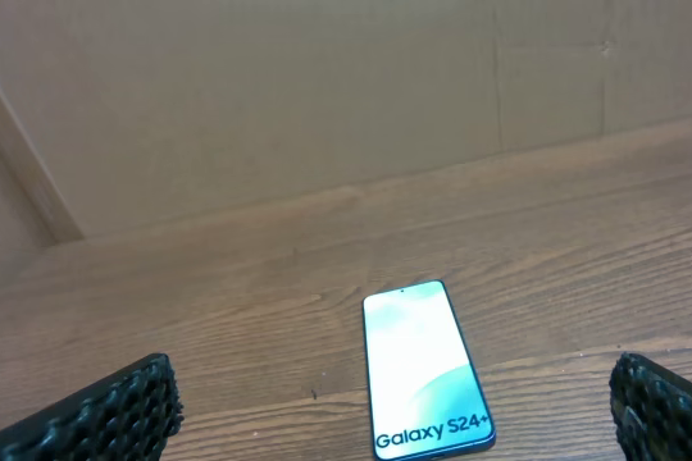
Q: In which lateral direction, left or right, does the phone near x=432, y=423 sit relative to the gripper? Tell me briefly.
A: Should be right.
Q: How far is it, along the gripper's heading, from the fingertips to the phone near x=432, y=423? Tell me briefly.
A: Approximately 11.1 cm.
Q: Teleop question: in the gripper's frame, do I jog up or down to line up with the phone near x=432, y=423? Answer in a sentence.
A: Shift down.
